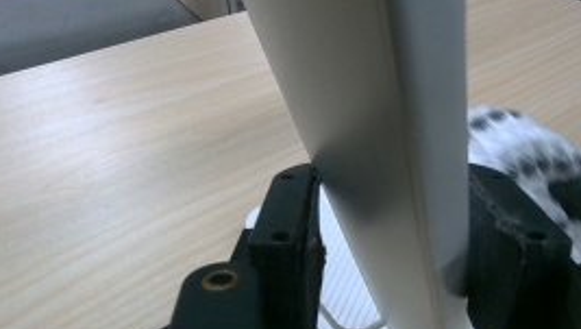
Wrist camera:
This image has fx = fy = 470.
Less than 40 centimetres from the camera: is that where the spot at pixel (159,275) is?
yes

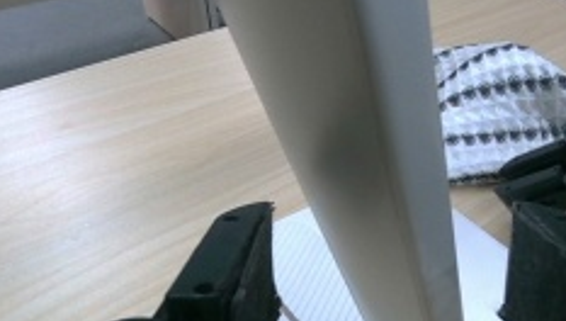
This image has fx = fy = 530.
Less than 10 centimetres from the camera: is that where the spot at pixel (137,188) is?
no

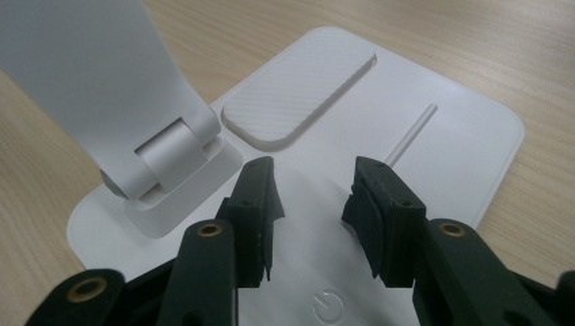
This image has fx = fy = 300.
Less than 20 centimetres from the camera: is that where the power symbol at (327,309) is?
yes

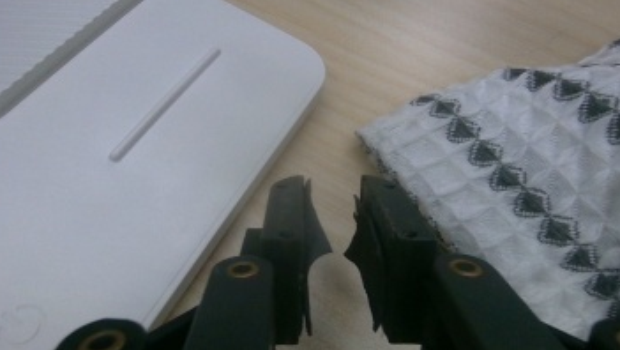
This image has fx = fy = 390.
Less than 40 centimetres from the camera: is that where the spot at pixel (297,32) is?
yes

